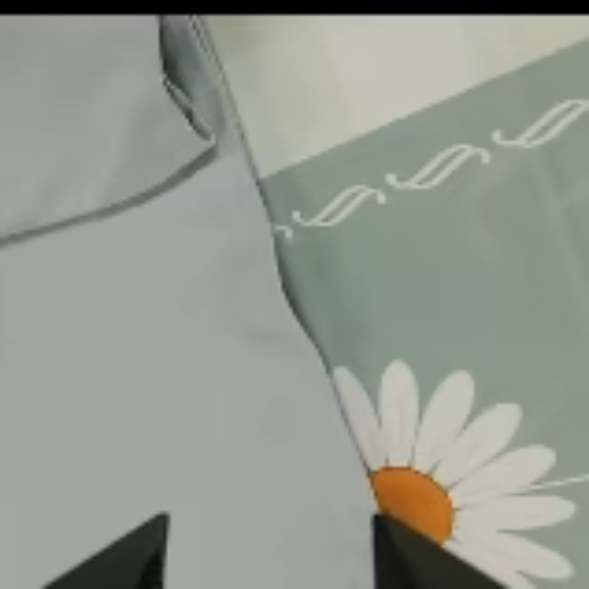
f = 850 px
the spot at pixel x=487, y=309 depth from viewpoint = 29 centimeters.
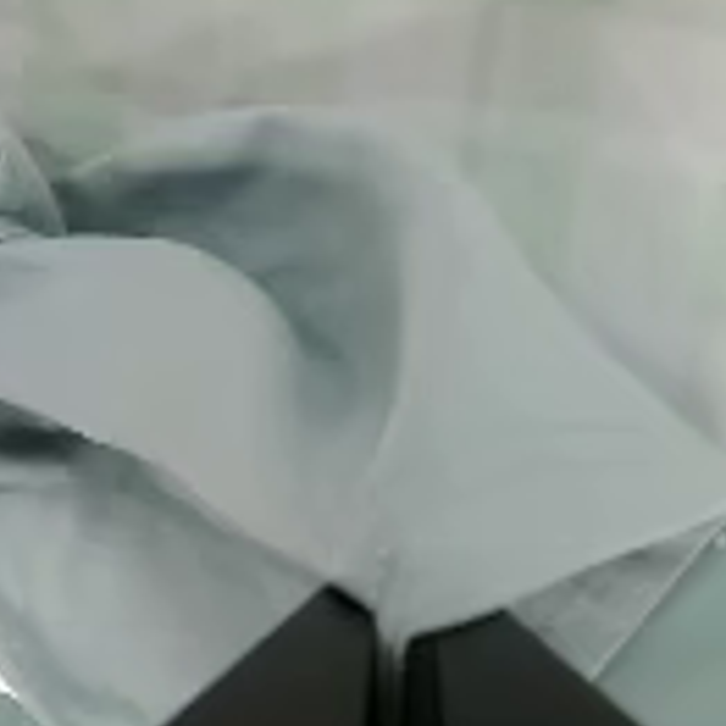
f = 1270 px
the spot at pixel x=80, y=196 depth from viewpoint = 42 centimeters.
